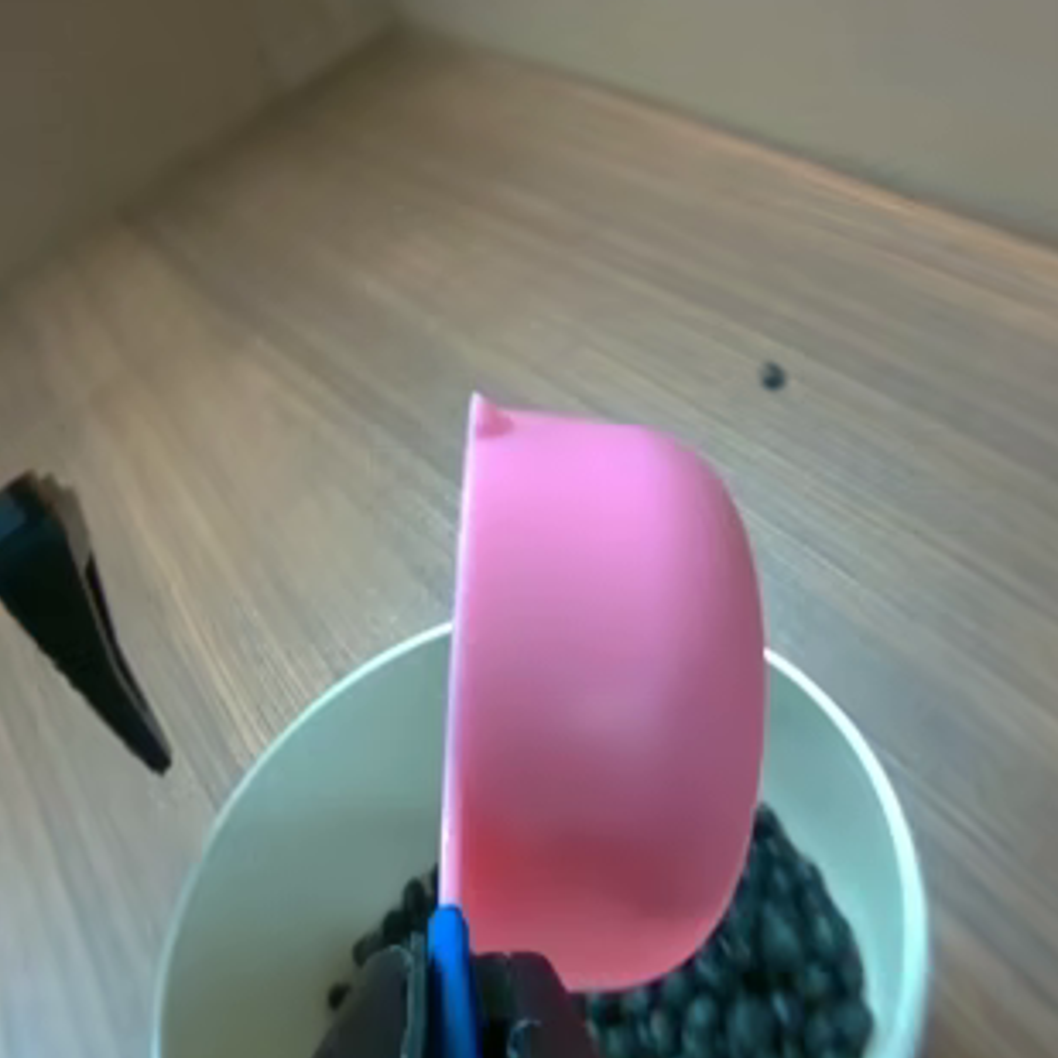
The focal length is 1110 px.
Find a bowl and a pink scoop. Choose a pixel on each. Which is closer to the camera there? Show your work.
Bowl: pixel (326, 823), depth ≈ 29.8 cm
Pink scoop: pixel (607, 624), depth ≈ 12.4 cm
Depths: 12.4 < 29.8
Answer: pink scoop
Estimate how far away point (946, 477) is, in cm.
38.8
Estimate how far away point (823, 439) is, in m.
0.42
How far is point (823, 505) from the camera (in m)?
0.40
